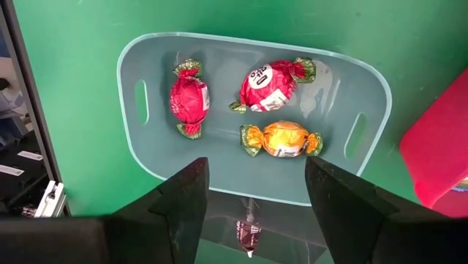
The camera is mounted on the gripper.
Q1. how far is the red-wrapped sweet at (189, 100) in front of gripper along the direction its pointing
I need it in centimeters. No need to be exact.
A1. About 8 centimeters, forward only.

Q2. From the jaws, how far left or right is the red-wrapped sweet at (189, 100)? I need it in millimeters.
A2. It comes to 44 millimeters to the left.

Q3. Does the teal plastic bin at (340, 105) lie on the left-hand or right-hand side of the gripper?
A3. Going by the photo, right.

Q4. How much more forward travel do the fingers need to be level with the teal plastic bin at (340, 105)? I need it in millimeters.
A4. It's 77 millimeters.

